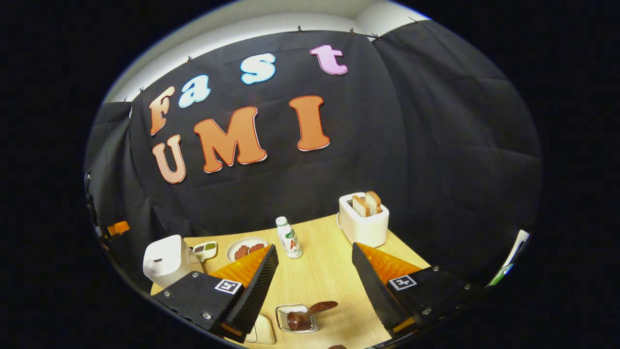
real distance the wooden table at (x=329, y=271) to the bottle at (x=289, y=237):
18.6 centimeters
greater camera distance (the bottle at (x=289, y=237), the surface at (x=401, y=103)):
the surface at (x=401, y=103)
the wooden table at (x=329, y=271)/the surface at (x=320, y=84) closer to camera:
the wooden table at (x=329, y=271)
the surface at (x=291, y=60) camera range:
59.2 centimeters
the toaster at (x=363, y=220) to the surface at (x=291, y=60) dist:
90.0 centimeters
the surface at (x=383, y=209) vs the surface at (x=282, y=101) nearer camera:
the surface at (x=383, y=209)
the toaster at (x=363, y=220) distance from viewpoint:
42.6 centimeters
